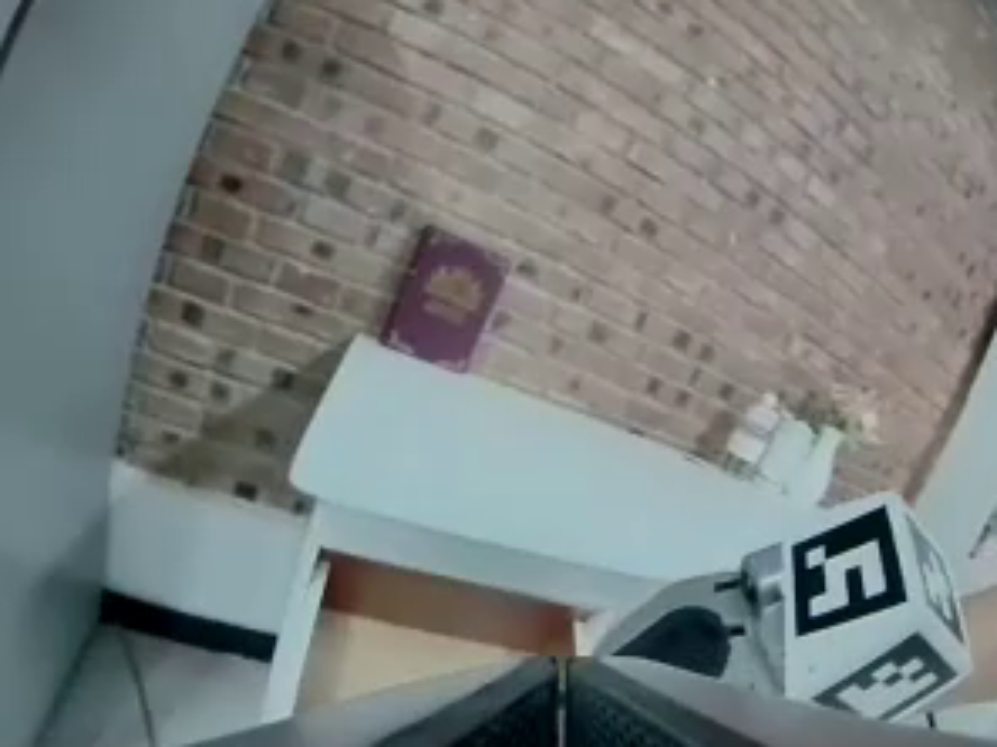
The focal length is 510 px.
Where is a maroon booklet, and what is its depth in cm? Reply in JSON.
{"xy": [442, 294], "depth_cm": 82.6}
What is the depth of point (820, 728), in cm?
7.1
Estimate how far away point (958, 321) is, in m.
1.345
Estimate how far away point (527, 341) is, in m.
0.946
